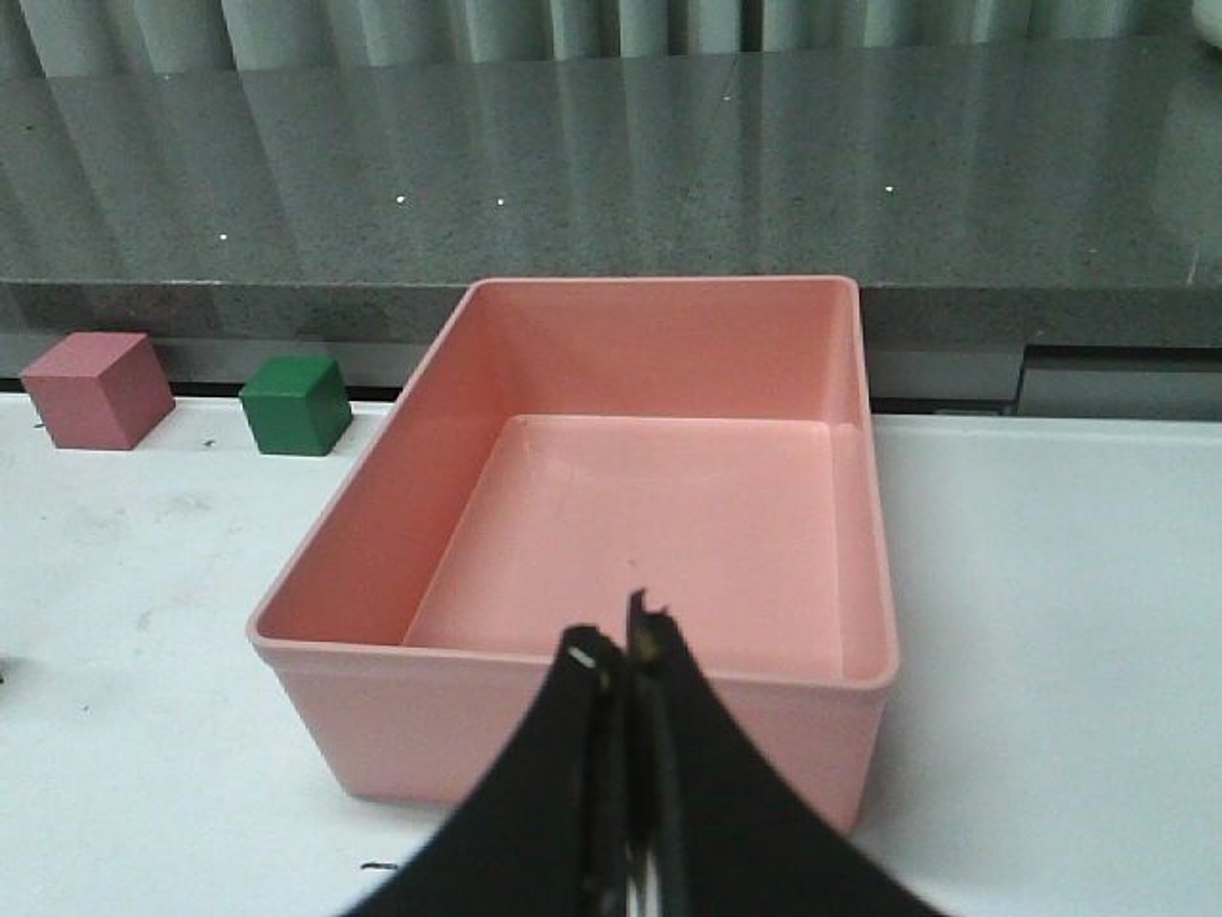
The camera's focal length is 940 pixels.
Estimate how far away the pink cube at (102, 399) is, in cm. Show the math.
Physical size ≈ 9.0 cm
Edge pixels: (75, 334), (122, 447)
Apparent size = √((122 - 75)² + (447 - 334)²) = 122 px
Depth = focal length · physical size / apparent size = 940 · 9.0 / 122 = 69.3 cm
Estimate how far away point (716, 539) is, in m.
0.528
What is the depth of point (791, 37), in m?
1.099
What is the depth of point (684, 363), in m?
0.606
